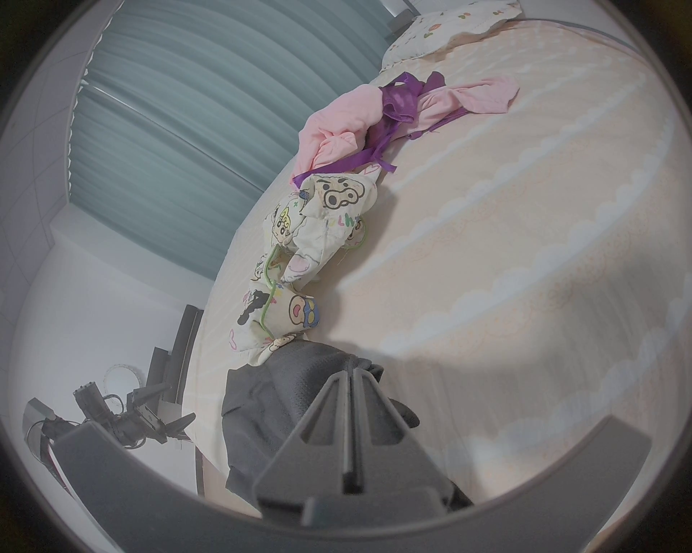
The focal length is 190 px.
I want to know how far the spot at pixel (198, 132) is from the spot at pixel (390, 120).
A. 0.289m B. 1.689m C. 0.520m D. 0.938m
B
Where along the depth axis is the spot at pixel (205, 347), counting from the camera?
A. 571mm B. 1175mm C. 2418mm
A
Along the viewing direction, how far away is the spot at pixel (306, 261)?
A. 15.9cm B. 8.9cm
A
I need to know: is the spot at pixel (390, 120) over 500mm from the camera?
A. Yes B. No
B
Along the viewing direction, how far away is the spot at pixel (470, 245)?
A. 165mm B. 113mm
B
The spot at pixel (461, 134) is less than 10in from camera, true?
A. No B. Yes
B
